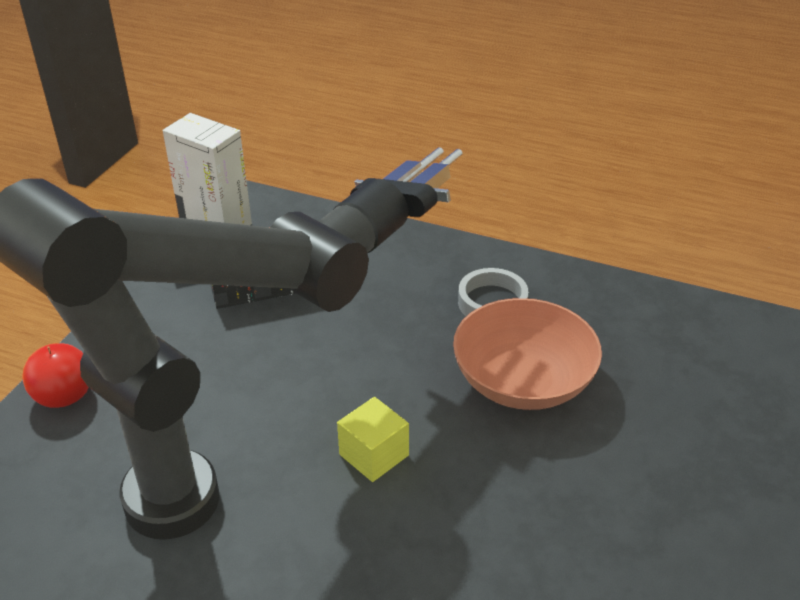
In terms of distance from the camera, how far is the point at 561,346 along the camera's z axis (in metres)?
1.22

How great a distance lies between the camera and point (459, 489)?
3.492 ft

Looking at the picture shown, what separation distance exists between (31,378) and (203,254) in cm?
39.0

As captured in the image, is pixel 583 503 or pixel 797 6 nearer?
pixel 583 503

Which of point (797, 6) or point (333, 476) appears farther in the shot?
point (797, 6)

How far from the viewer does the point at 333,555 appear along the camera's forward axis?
999mm

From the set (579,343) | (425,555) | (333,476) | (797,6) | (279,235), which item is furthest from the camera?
(797,6)

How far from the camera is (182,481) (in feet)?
3.28

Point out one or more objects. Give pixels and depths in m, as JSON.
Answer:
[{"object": "block", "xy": [373, 438], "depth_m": 1.047}, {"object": "box", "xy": [207, 170], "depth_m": 1.343}]

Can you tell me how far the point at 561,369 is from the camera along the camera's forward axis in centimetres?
120.0

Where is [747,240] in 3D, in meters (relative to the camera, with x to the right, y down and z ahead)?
(0.932, -0.160, 2.568)

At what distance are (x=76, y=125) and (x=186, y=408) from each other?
195.4 cm

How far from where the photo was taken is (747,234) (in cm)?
258.9

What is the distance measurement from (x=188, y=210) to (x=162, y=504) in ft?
1.79

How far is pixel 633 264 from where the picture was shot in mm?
2491

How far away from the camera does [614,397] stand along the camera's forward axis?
117.1cm

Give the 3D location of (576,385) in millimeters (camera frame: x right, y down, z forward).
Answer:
(214, 104, 1159)

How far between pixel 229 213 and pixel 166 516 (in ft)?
1.74
